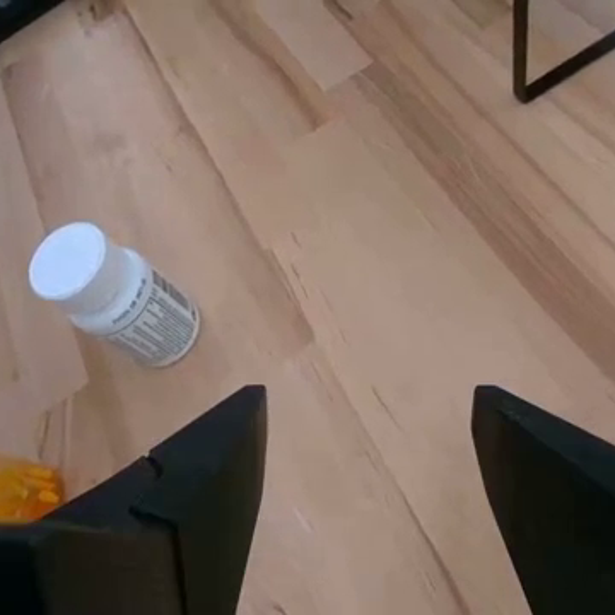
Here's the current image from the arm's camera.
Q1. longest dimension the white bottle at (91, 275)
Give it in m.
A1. Roughly 0.101 meters.

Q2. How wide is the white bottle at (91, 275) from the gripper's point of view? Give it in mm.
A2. Roughly 47 millimeters.

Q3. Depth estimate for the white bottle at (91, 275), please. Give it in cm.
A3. Roughly 26.3 centimeters.

